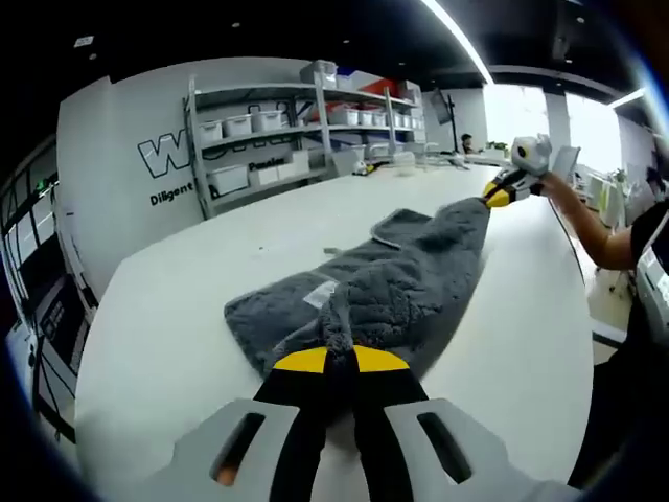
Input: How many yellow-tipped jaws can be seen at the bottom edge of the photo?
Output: There are two yellow-tipped jaws.
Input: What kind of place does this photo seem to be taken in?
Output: It looks like a bright workshop or office space with shelves along a wall.
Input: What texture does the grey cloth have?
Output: Soft, fuzzy and quilted-looking
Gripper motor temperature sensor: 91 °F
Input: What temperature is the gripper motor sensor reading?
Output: The gripper motor sensor reads 91 °F.
Input: Is point (493, 336) nearer to the point the photo was taken from than the white counter at (157, 324)? Return JSON.
Output: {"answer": true}
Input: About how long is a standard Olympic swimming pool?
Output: A standard Olympic swimming pool is 50 metres long.
